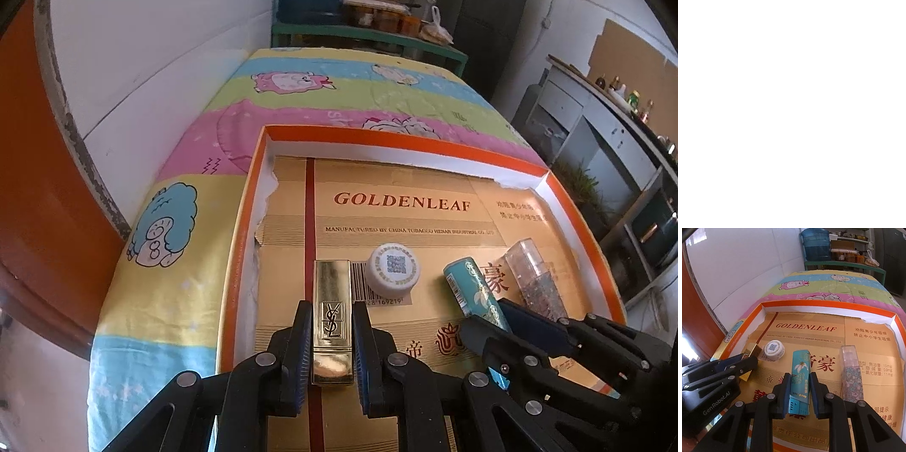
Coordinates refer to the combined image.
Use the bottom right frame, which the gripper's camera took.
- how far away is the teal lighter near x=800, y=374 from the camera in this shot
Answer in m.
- About 0.114 meters.
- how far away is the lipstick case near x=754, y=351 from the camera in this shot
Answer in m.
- About 0.155 meters.
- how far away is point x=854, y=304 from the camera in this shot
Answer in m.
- About 0.164 meters.
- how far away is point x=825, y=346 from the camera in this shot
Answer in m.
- About 0.152 meters.
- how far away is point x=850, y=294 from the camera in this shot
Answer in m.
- About 0.254 meters.
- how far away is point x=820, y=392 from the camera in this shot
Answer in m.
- About 0.078 meters.
